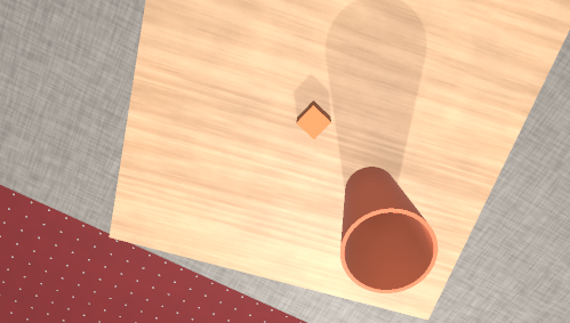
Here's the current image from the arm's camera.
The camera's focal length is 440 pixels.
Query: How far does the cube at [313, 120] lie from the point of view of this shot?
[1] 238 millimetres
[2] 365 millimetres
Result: [2] 365 millimetres
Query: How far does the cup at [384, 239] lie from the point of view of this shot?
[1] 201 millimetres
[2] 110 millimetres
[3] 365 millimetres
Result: [3] 365 millimetres
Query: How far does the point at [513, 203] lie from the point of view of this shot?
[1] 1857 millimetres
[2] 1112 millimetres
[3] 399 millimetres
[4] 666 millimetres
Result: [3] 399 millimetres
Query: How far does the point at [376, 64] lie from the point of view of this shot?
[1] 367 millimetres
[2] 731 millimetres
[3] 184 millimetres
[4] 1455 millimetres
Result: [1] 367 millimetres
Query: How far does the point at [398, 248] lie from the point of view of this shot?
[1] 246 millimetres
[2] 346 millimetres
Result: [2] 346 millimetres
